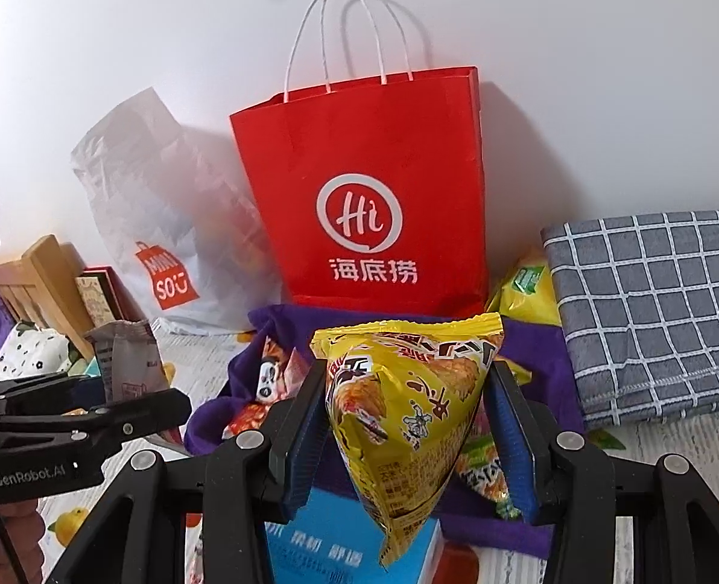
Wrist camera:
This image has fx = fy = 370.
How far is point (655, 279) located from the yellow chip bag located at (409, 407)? approx. 37.7 cm
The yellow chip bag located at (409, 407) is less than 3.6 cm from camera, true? no
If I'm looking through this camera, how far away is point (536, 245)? approx. 42.4 cm
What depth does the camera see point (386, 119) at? approx. 28.0 cm
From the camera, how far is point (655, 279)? approx. 30.6 cm
